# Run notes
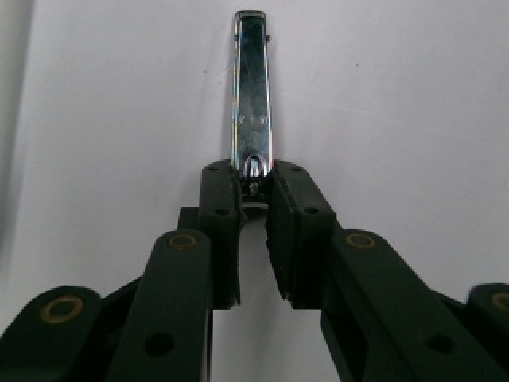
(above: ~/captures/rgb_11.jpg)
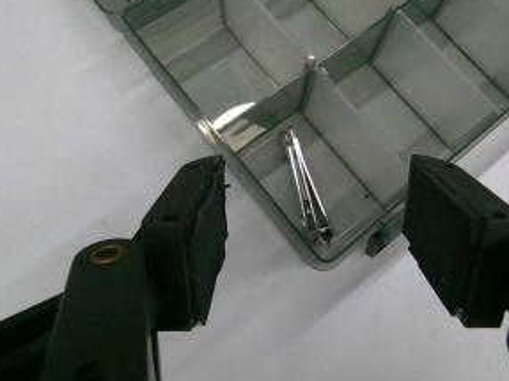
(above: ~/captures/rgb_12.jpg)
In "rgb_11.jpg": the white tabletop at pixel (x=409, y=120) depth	4 inches
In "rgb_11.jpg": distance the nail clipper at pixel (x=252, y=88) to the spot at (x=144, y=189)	2 inches
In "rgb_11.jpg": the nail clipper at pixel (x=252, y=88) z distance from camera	4 inches
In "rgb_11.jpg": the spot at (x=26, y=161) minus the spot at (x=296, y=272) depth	1 inch
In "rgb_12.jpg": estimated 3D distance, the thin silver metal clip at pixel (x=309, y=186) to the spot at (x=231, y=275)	2 inches
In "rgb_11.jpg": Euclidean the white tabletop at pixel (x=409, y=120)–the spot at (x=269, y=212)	2 inches
